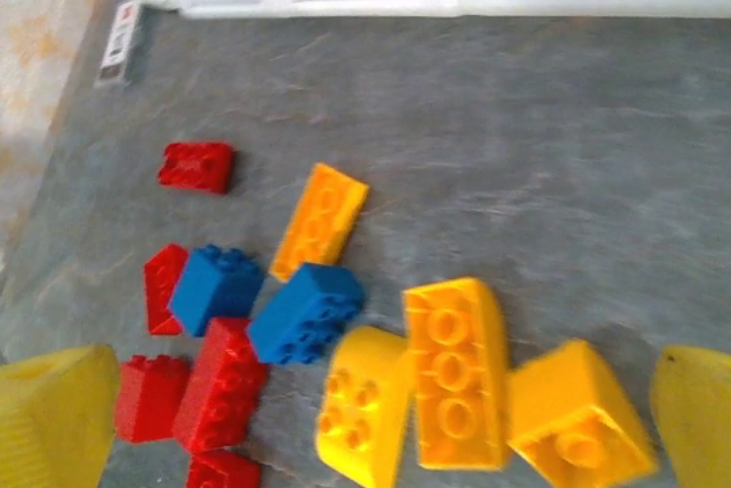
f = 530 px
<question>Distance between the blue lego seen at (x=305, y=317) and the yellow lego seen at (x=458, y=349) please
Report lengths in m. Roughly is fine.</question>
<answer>0.07 metres</answer>
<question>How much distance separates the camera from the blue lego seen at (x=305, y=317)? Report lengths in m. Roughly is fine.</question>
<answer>0.23 metres</answer>
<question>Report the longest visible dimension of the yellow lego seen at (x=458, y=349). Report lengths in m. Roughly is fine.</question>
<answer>0.06 metres</answer>
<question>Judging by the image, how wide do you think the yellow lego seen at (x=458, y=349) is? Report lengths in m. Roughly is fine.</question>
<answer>0.04 metres</answer>
